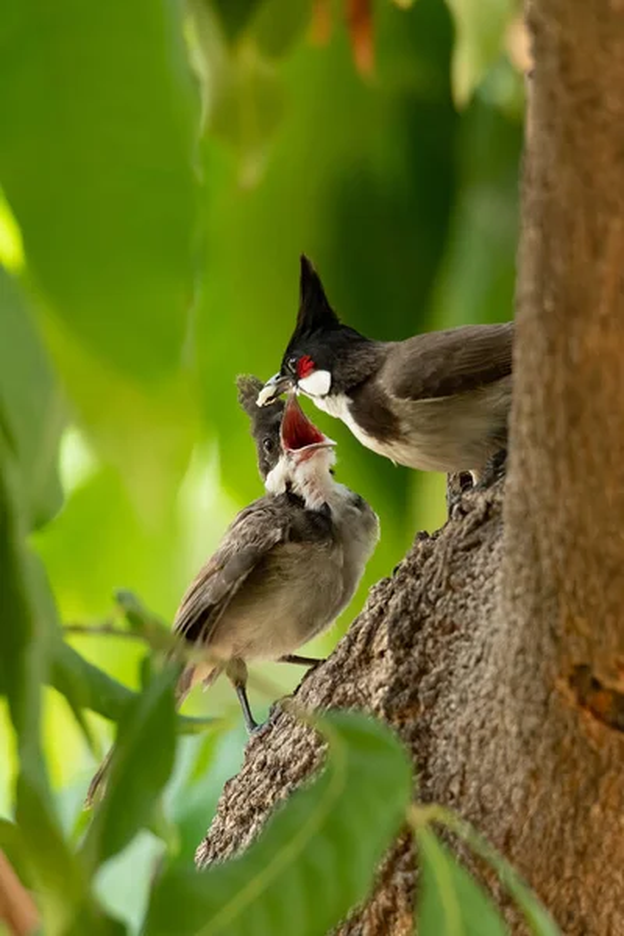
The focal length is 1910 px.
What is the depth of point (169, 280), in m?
0.599
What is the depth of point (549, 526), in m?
0.747
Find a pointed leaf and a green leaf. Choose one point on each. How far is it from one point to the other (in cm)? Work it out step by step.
Pointed leaf: pixel (301, 847), depth ≈ 64.4 cm
Green leaf: pixel (136, 769), depth ≈ 63.1 cm
Offset across the image ≈ 6.1 cm
Depth offset = 64.4 - 63.1 = 1.3 cm
Distance = sqrt(offset across the image^2 + depth offset^2) = sqrt(6.1^2 + 1.3^2) = 6.2 cm
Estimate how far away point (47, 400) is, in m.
0.587
